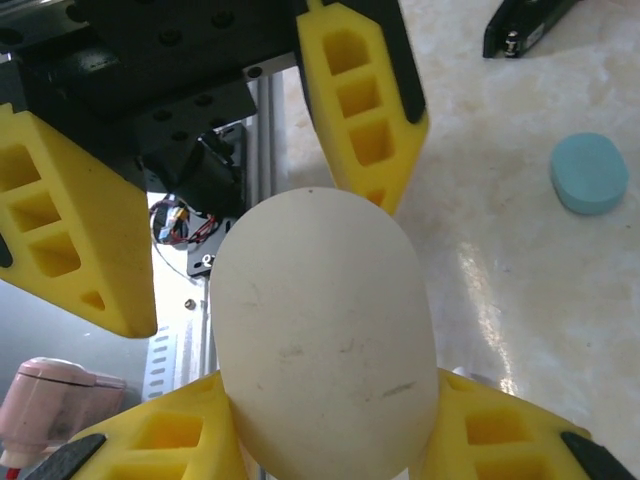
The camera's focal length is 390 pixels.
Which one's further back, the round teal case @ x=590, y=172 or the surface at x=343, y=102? the round teal case @ x=590, y=172
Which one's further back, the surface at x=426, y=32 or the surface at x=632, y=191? the surface at x=426, y=32
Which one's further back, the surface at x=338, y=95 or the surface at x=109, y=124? the surface at x=109, y=124
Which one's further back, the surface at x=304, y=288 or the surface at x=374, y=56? the surface at x=374, y=56
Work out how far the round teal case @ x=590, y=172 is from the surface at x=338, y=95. 0.252 m
